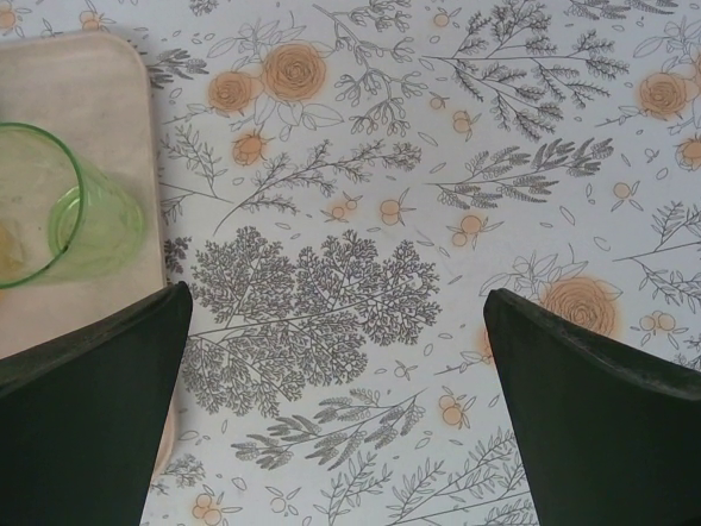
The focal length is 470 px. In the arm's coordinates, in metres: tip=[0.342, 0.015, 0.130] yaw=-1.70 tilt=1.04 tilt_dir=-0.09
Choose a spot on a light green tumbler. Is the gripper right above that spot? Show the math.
Light green tumbler: pixel (31, 210)
Where the gripper would land: (354, 308)
Gap right in the picture ≈ -0.191 m
Gap up in the picture ≈ 0.057 m
Picture right, in the arm's axes = (cos(yaw), sin(yaw)) = (cos(-1.70), sin(-1.70)) = (-0.129, -0.992)
Picture up, in the arm's axes = (-sin(yaw), cos(yaw)) = (0.992, -0.129)
Move = gap right × picture right + gap up × picture up = -0.191 × (-0.129, -0.992) + 0.057 × (0.992, -0.129) = (0.081, 0.182) m
Goal = tip + move = (0.342, 0.015) + (0.081, 0.182) = (0.423, 0.197) m
Distance to move = √(0.081² + 0.182²) = 0.199 m
Lined up (within 0.02 m)? 0.199 ≥ 0.02, so no
